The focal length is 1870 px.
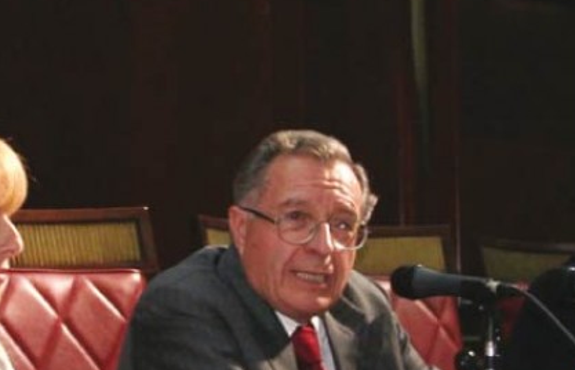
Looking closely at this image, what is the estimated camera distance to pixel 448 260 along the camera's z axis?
13.4 ft

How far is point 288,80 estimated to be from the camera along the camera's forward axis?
15.9ft

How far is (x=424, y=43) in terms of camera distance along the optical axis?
5211mm

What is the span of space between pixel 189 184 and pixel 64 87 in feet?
1.38

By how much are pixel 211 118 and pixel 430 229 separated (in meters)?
0.80

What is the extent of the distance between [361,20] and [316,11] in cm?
16

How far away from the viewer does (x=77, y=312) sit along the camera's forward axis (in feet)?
10.9

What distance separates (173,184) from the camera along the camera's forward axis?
4602 millimetres

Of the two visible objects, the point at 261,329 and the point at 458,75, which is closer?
the point at 261,329

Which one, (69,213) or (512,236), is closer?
(69,213)

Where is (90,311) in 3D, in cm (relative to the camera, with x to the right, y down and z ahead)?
(-35, 23, 334)

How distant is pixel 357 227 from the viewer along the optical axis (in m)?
3.29

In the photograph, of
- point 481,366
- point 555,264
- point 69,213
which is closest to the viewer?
point 481,366

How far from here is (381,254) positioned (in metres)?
3.96

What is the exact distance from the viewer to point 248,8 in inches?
190

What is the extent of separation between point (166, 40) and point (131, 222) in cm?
109

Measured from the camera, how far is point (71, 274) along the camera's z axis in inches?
133

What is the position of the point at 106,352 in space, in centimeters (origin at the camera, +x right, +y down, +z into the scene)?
(-32, 30, 333)

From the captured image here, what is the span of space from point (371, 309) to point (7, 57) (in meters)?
1.36

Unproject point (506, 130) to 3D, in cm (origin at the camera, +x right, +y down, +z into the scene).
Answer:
(64, -16, 543)

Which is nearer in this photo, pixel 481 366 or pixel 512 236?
pixel 481 366

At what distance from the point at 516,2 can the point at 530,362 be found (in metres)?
2.19

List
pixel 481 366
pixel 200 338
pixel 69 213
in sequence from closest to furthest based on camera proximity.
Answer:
1. pixel 481 366
2. pixel 200 338
3. pixel 69 213
